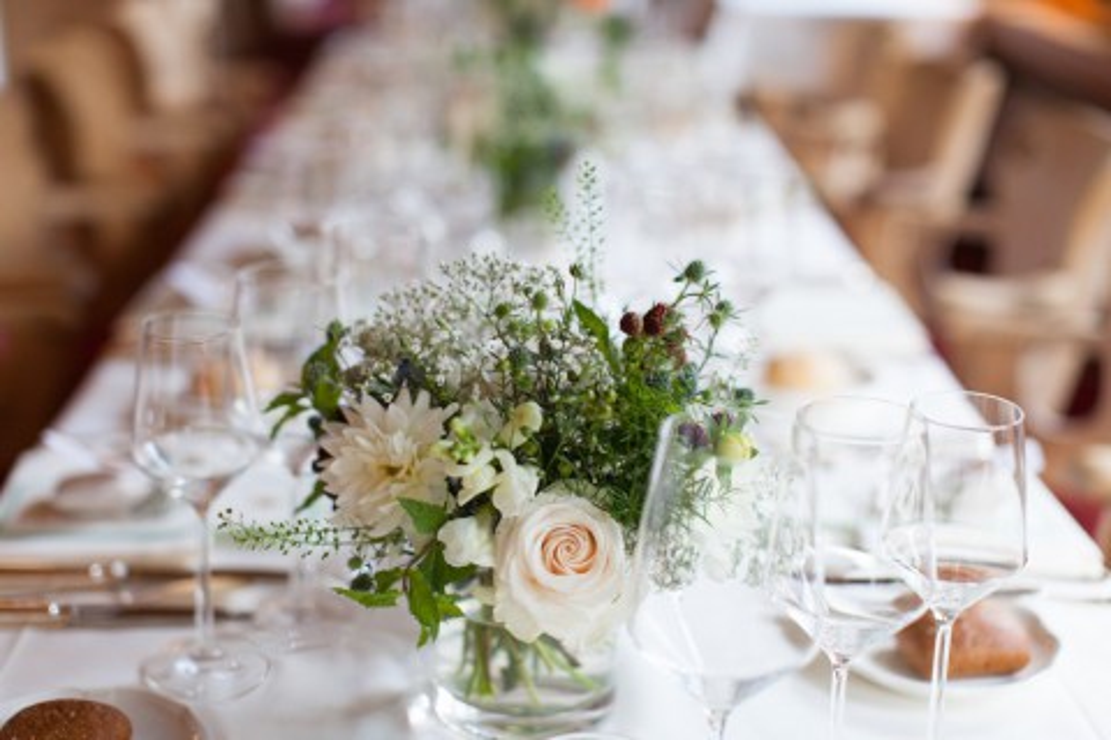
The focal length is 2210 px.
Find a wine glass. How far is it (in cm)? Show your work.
Position in the image: (197, 470)
Edge pixels: (188, 313), (207, 697)
Size in the image = √((207 - 188)² + (697 - 313)²) = 384 px
True size ≈ 22.0 cm
Distance from the camera = focal length × true size / size in the image = 2210 × 22.0 / 384 = 126.6 cm
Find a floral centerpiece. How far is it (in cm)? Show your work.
Position in the image: (503, 461)
Edge pixels: (420, 641), (586, 174)
Size in the image = √((586 - 420)² + (641 - 174)²) = 496 px
True size ≈ 25.4 cm
Distance from the camera = focal length × true size / size in the image = 2210 × 25.4 / 496 = 113.2 cm
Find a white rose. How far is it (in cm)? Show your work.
Position in the image: (558, 572)
Edge pixels: (556, 493), (570, 648)
Size in the image = √((570 - 556)² + (648 - 493)²) = 156 px
True size ≈ 7.7 cm
Distance from the camera = focal length × true size / size in the image = 2210 × 7.7 / 156 = 109.1 cm
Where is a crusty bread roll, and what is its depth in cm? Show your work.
Position in the image: (970, 644)
Edge pixels: (899, 648), (1028, 639)
Size in the image = √((1028 - 899)² + (648 - 639)²) = 129 px
True size ≈ 7.4 cm
Distance from the camera = focal length × true size / size in the image = 2210 × 7.4 / 129 = 126.8 cm
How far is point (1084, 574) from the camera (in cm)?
137.5
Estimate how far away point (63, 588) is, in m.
1.334
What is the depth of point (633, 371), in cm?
112.8
